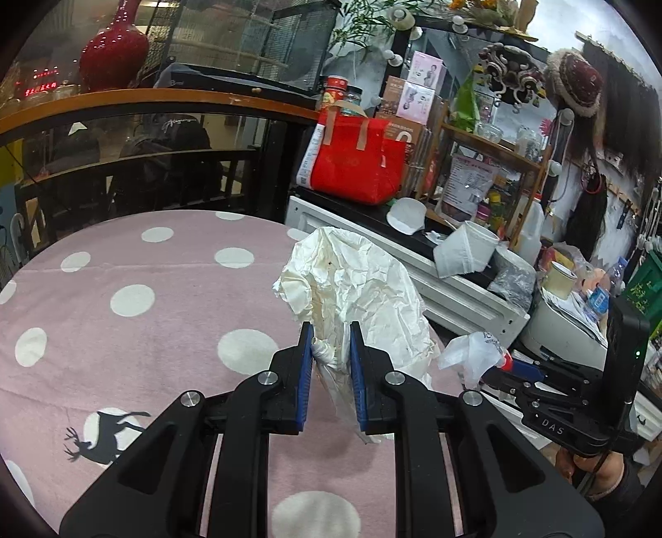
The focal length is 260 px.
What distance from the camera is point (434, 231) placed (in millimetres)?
670

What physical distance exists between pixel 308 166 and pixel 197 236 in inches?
16.77

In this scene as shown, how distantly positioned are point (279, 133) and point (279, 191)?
0.317 metres

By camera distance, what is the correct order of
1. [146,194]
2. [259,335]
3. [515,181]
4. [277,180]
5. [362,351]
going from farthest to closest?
[277,180], [146,194], [515,181], [259,335], [362,351]

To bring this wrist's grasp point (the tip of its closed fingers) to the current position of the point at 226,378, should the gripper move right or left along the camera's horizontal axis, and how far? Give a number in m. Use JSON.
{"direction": "left", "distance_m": 0.110}

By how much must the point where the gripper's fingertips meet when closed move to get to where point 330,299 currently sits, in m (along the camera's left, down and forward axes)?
(0.001, -0.018, 0.005)

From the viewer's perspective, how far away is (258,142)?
4.061 ft

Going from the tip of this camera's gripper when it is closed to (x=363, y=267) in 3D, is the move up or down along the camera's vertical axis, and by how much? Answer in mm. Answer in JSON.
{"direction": "up", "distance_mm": 35}

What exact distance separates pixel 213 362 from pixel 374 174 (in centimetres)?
60.8

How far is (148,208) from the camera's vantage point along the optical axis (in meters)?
0.939

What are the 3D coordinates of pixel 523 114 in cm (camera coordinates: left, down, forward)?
(-71.9, -57.4, 61.9)

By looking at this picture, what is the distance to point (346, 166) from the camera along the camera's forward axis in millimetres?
695

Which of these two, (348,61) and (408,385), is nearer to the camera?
(408,385)

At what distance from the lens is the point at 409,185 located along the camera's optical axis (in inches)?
33.61

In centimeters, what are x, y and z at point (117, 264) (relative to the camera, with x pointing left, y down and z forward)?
(36.1, -0.6, 31.5)

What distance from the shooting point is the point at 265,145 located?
3.958 feet

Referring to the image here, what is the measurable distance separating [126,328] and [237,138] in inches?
52.55

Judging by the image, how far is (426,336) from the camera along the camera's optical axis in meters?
0.142

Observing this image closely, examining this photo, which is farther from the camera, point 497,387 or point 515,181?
point 515,181

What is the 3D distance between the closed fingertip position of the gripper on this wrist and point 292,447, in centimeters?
14.2

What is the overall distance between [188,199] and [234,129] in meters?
0.503

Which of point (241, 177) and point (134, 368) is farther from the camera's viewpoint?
point (241, 177)

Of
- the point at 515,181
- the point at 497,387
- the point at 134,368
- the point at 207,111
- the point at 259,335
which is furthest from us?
the point at 515,181

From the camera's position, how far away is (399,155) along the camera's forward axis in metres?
0.745

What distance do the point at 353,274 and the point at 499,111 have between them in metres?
1.031

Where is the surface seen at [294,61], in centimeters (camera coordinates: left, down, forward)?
(14.6, -80.4, 74.2)

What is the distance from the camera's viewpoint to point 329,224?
74.2 cm
